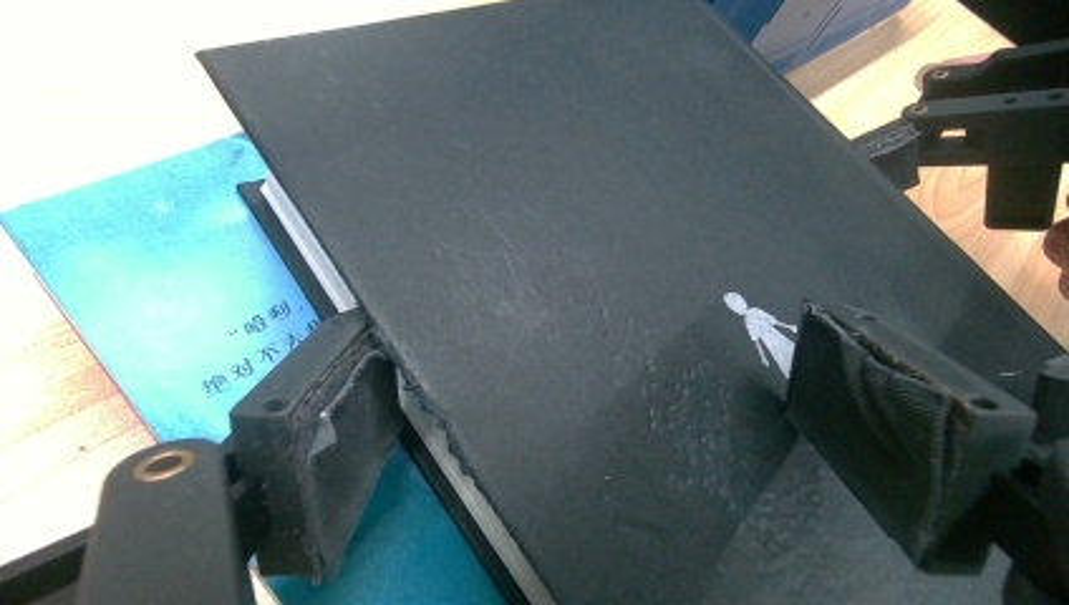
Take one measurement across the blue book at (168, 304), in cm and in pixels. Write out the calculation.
Physical size ≈ 4.0 cm
Edges: (82, 335), (284, 264)
Size in pixels = sqrt((284 - 82)^2 + (335 - 264)^2) = 214 px
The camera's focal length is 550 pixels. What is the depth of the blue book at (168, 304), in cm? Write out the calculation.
Depth = focal length * physical size / size in pixels = 550 * 4.0 / 214 = 10.3 cm
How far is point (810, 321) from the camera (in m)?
0.08
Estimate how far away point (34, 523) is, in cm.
11.8
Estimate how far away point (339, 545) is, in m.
0.07
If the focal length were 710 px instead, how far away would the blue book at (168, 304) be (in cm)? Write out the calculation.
Depth = focal length * physical size / size in pixels = 710 * 4.0 / 214 = 13.3 cm
